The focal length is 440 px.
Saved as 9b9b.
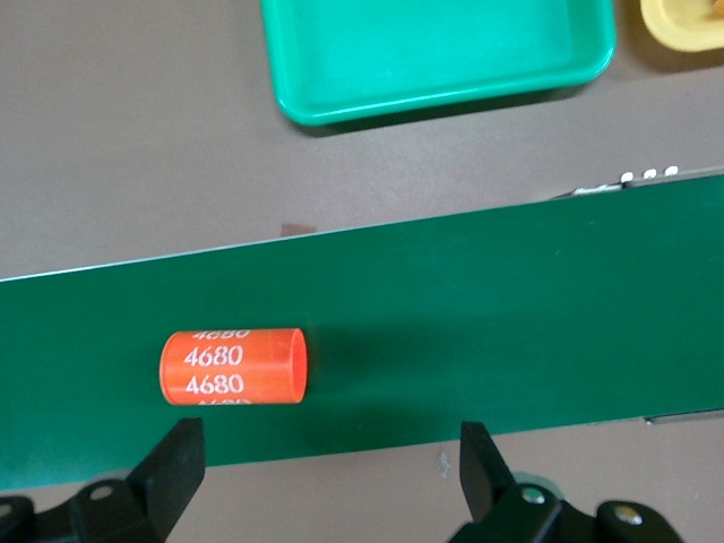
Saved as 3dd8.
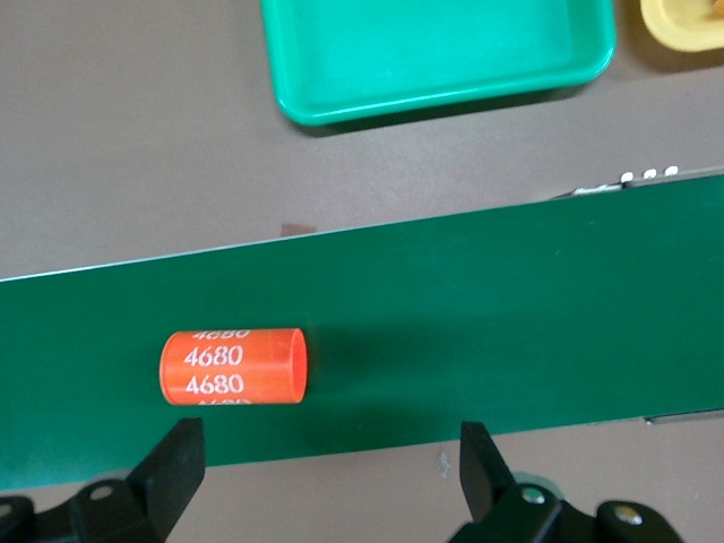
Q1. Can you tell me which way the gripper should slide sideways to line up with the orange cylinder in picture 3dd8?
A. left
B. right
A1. A

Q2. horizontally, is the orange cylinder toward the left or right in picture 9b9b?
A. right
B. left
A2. B

